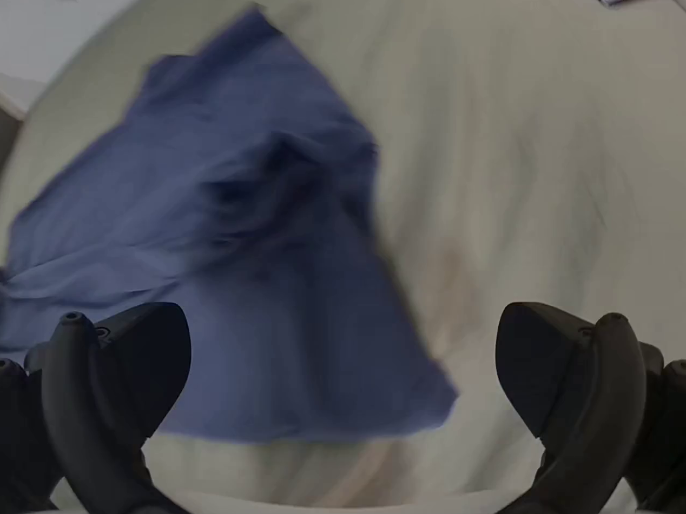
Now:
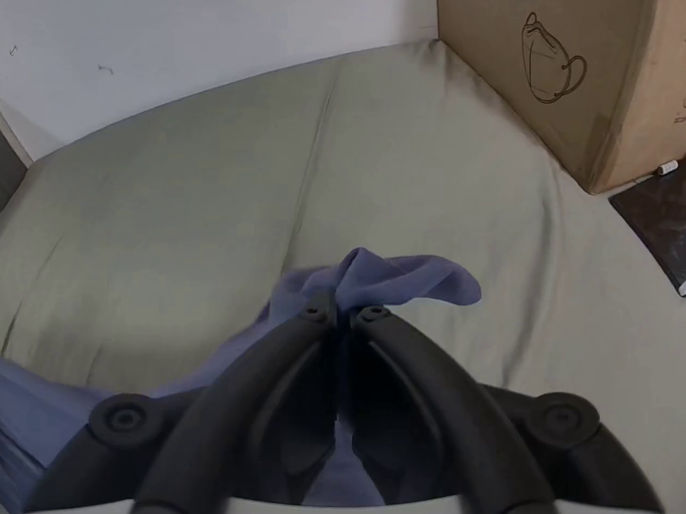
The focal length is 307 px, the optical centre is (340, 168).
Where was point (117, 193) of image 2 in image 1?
[89, 77]
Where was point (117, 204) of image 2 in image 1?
[89, 82]
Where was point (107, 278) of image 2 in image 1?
[79, 127]
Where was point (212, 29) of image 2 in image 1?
out of view
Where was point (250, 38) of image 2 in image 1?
out of view
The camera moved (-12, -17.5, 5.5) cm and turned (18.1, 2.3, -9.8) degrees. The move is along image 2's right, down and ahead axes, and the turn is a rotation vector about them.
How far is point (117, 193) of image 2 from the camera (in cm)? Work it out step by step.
In image 1: (89, 77)
Lens distortion: too large to triangulate
Estimated depth: about 48.6 cm
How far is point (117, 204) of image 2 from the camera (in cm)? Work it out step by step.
In image 1: (89, 82)
Lens distortion: too large to triangulate
Estimated depth: about 46.0 cm
